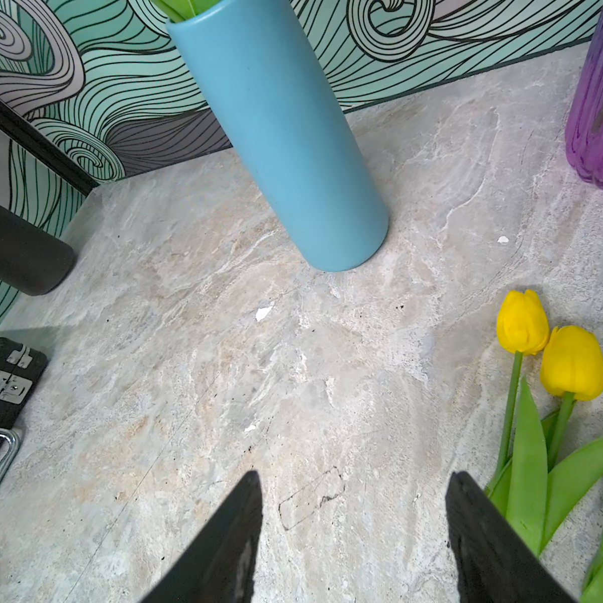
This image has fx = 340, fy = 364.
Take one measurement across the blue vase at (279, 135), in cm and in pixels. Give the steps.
Physical size ≈ 8.6 cm
Opposite edges: (240, 157), (338, 103)
Size in pixels = √((338 - 240)² + (157 - 103)²) = 112 px
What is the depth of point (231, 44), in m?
0.202
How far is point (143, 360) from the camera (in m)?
0.407
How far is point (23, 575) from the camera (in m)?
0.320
